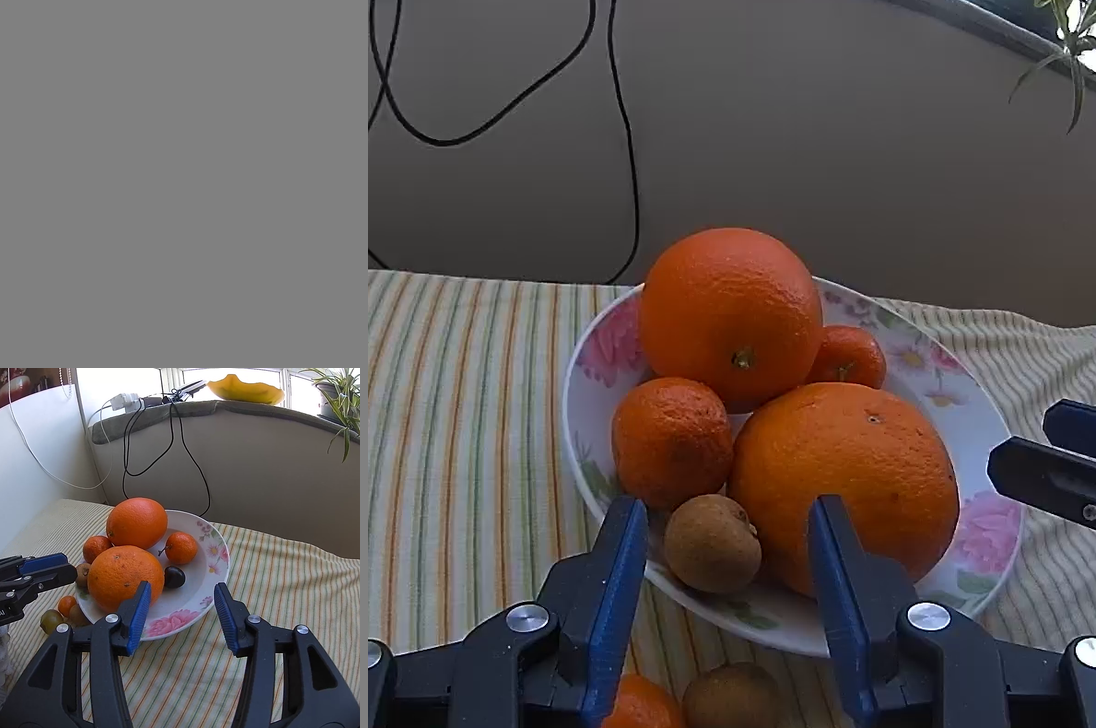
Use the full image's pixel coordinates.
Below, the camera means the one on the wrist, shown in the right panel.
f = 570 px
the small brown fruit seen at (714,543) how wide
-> 1.0 inches.
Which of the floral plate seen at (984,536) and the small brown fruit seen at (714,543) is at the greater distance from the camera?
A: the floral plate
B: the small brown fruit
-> A
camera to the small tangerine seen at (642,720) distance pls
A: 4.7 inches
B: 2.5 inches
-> A
